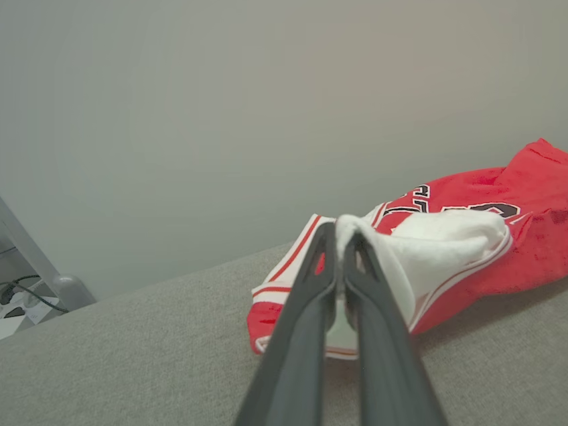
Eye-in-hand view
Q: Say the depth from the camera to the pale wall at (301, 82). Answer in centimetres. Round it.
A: The camera is 47 centimetres from the pale wall at (301, 82).
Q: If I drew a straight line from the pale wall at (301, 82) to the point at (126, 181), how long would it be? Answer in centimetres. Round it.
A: About 30 centimetres apart.
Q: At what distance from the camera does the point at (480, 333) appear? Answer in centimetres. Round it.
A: Somewhere near 22 centimetres.
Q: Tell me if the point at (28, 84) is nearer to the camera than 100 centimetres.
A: Yes
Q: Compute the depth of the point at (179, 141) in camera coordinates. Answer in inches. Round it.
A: It's about 19 inches away.
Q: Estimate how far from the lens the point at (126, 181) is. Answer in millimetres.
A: About 512 millimetres from the camera.
